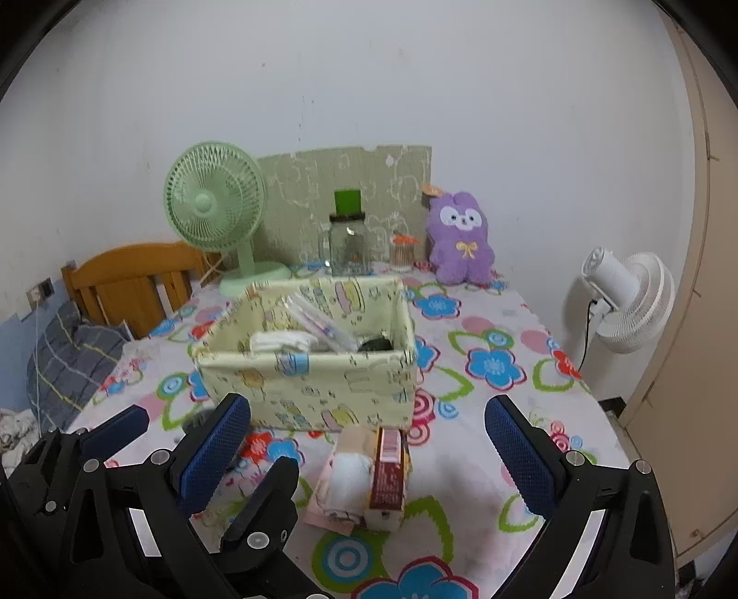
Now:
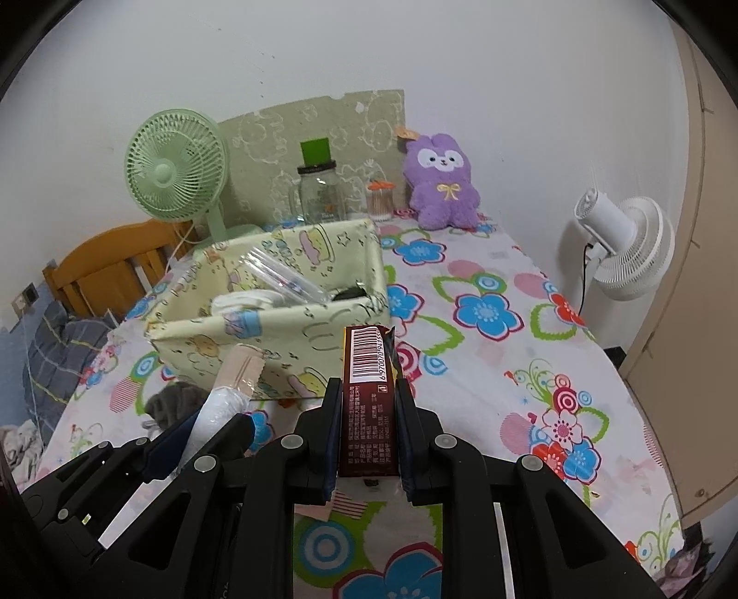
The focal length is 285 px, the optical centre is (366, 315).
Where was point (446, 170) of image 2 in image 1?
[465, 229]
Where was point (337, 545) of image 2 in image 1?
[358, 556]
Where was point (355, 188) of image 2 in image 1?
[379, 238]
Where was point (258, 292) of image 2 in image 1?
[296, 334]
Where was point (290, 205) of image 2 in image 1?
[318, 248]
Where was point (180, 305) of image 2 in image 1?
[224, 337]
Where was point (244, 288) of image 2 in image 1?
[278, 326]
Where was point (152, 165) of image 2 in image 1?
[193, 193]
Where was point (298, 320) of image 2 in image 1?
[342, 366]
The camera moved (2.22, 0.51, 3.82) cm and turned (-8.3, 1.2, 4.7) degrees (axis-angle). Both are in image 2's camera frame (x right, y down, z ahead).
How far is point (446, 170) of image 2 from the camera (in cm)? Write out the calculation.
In image 1: (465, 229)
Lens distortion: too large to triangulate
Estimated depth ≈ 46.2 cm
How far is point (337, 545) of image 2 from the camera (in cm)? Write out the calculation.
In image 1: (358, 556)
Lens distortion: too large to triangulate
Estimated depth ≈ 13.6 cm
